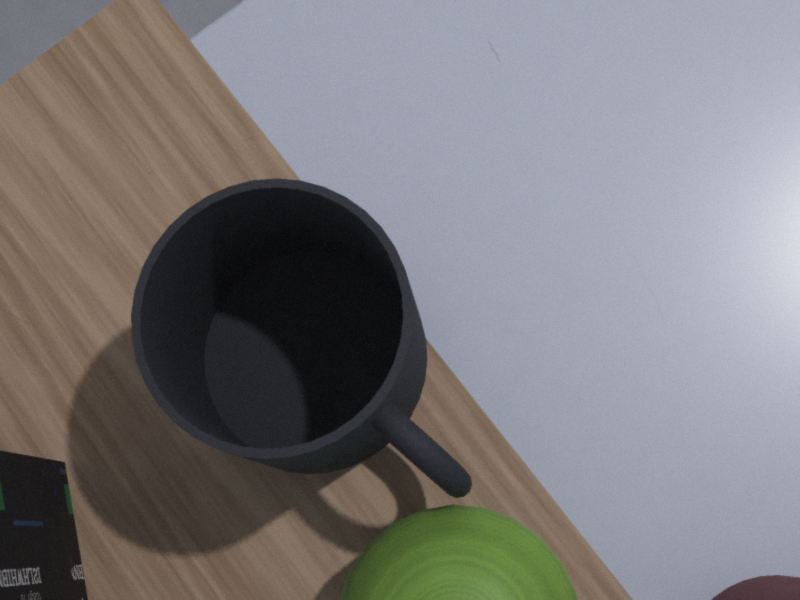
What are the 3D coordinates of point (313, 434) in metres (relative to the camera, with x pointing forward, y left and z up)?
(0.471, 0.033, -0.052)

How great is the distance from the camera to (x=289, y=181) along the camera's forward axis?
39.7 centimetres

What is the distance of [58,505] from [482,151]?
0.213 m

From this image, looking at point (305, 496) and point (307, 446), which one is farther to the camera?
point (305, 496)

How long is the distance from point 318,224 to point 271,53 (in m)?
0.103

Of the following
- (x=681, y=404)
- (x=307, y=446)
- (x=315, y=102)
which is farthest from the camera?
(x=315, y=102)

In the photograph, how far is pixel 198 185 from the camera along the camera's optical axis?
0.498 m

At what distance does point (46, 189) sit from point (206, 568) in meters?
0.167

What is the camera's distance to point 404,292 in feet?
1.270

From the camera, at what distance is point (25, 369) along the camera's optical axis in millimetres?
488

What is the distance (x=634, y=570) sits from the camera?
1.502 feet

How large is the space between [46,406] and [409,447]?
0.171 meters

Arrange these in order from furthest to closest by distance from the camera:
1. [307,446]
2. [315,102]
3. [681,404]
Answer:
[315,102] → [681,404] → [307,446]

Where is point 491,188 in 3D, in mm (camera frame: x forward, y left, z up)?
(489, -36, 44)

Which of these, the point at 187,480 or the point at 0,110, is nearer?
the point at 187,480

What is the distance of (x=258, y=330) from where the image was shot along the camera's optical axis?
18.92 inches

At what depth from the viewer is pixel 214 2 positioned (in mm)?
837

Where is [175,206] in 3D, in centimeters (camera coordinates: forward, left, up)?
(49.7, 9.1, 3.8)

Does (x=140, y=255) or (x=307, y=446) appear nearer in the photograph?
(x=307, y=446)

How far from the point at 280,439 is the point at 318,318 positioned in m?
0.049

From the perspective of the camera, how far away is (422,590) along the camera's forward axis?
1.275ft

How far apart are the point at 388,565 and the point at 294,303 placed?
4.88 inches

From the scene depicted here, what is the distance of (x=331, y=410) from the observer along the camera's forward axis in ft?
1.550
